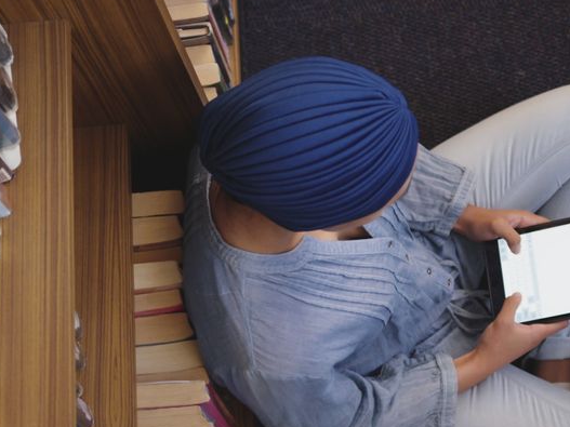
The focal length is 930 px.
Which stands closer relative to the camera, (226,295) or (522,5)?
(226,295)

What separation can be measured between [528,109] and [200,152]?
0.66 meters

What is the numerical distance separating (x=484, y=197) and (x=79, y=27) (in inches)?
27.4

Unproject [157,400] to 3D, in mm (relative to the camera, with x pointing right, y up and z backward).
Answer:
(-174, -256, -1276)

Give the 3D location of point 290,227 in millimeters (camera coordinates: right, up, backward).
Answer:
(6, -16, -1028)

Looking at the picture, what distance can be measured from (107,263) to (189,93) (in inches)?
10.5

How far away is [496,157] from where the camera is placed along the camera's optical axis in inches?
58.3

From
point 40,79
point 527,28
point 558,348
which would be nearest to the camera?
point 40,79

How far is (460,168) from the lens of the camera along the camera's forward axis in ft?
4.67

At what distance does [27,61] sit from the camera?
104 centimetres

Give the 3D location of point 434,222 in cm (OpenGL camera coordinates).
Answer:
(23, -1, -142)

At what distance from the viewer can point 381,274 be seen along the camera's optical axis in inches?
49.3

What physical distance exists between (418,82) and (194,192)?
0.76 m

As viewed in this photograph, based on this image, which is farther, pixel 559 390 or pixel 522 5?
pixel 522 5

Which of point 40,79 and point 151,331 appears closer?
point 40,79

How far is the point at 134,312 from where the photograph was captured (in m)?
1.30

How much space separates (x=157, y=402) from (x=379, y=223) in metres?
0.39

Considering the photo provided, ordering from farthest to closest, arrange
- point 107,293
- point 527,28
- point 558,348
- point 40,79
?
point 527,28 > point 558,348 > point 107,293 > point 40,79

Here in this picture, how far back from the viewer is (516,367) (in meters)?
1.47

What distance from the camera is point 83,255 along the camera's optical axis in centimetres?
124

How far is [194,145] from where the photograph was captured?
143 centimetres

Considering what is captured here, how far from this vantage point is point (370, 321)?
4.04 feet

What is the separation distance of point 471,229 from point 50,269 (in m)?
0.71
